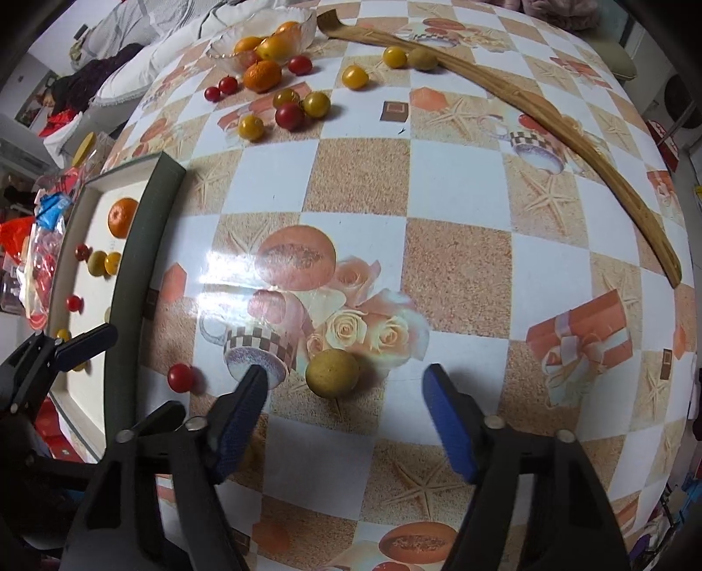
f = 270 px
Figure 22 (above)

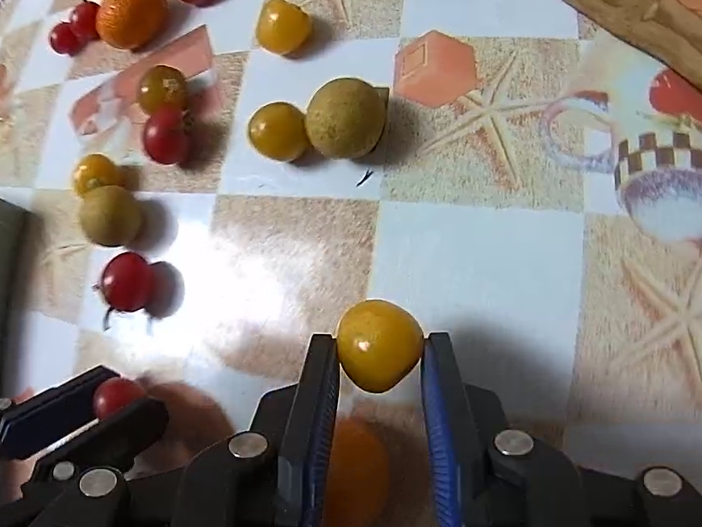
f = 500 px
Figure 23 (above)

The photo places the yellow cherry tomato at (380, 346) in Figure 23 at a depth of 11.3 centimeters.
